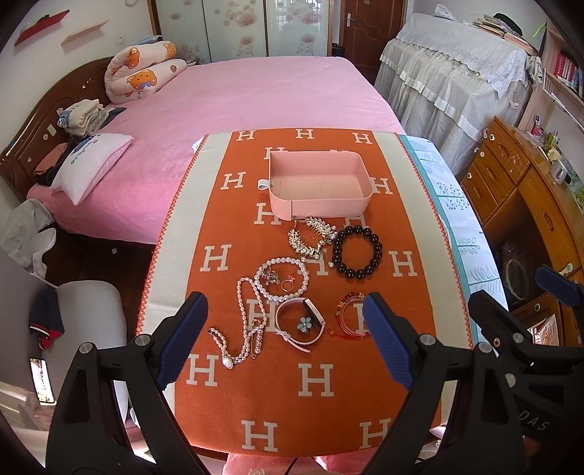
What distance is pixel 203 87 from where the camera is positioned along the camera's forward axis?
1158 millimetres

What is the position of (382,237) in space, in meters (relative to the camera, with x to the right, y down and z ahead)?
(0.161, 0.013, 0.355)

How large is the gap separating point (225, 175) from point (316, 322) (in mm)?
336

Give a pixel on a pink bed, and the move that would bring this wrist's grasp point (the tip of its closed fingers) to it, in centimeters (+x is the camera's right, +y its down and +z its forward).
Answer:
(237,95), offset (-25.7, -74.7, 88.8)

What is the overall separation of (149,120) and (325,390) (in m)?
1.317

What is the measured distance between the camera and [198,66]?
5.213ft

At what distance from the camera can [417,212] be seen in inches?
15.12

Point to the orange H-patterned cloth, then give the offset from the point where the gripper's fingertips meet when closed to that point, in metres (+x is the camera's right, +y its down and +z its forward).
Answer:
(310,380), offset (0.031, 0.154, 0.106)

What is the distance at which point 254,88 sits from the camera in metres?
1.062

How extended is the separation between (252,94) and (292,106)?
0.898 feet

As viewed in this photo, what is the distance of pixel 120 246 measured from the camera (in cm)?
110.1

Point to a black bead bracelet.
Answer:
[357, 252]

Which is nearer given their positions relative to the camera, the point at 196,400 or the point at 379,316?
the point at 379,316

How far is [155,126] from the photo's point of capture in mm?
882

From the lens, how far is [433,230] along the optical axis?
0.360 metres

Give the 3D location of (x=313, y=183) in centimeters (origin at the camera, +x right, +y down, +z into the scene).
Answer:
(5.2, -9.0, 42.4)

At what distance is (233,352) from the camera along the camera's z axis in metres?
0.259

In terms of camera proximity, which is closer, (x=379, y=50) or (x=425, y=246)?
(x=425, y=246)

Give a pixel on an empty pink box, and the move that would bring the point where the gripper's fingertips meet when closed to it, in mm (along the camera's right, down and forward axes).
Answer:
[319, 184], offset (64, -122, 292)

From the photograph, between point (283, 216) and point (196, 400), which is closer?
point (196, 400)

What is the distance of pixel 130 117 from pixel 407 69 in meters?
2.092

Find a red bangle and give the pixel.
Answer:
(349,316)

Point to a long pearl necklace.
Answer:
(244, 325)
